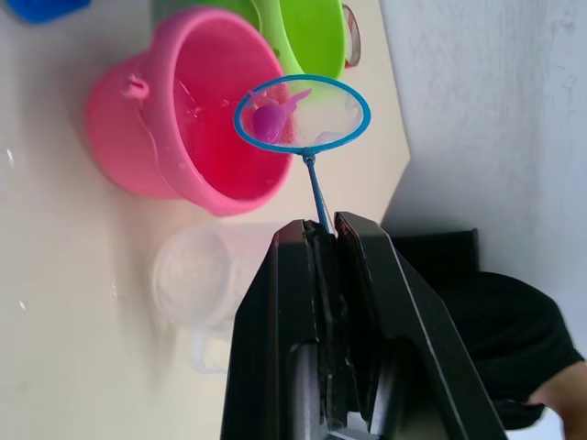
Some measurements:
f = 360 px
Operator: How far does the point at 225,35 lie from the point of view of this shot?
(1) 60 millimetres
(2) 109 millimetres
(3) 201 millimetres
Robot: (3) 201 millimetres
Operator: What's the difference between how far the point at 393,119 is and how far the point at 93,345 is from the camera?
(1) 1038 millimetres
(2) 2107 millimetres
(3) 512 millimetres
Robot: (3) 512 millimetres
Operator: Who's farther from the camera here, the point at 98,214 or the pink fish at 271,120?
(1) the pink fish at 271,120
(2) the point at 98,214
Robot: (2) the point at 98,214
Operator: Which one is closer up, the point at 383,51 or the point at 342,122?
(1) the point at 383,51
(2) the point at 342,122
Robot: (2) the point at 342,122
Operator: Guess how far the point at 224,36 is from the lens.
(1) 202 millimetres
(2) 94 millimetres
Robot: (1) 202 millimetres
